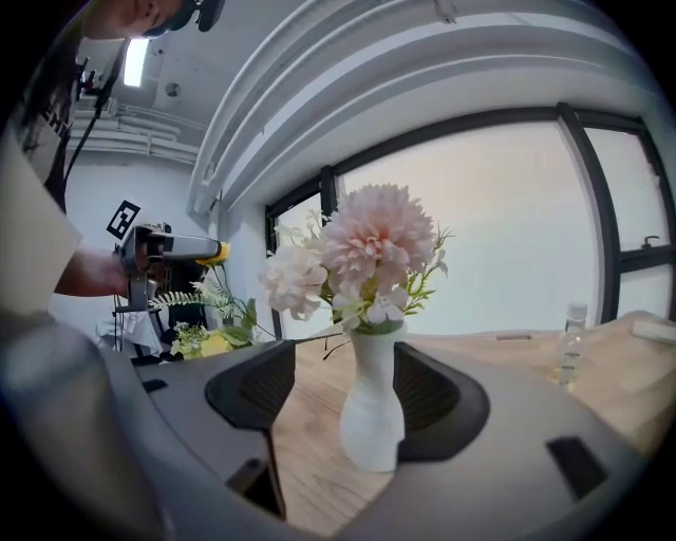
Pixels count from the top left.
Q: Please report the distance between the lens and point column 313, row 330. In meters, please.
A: 1.449
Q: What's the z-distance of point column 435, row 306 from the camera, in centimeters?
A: 82.6
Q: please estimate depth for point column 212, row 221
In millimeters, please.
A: 1780
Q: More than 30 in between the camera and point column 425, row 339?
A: Nope.
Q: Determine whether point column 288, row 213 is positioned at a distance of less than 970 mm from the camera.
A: Nope.
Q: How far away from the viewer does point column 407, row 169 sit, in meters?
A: 0.873
